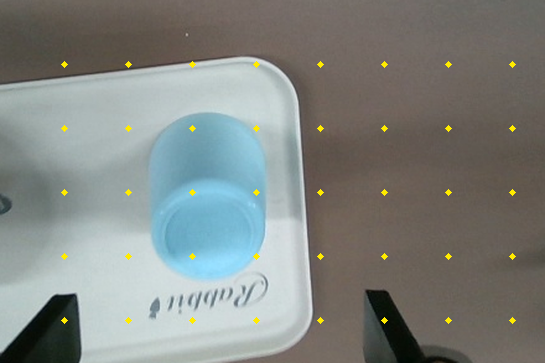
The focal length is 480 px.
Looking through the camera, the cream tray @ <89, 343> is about 34.4 centimetres away.
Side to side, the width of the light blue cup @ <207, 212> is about 5.9 centimetres.
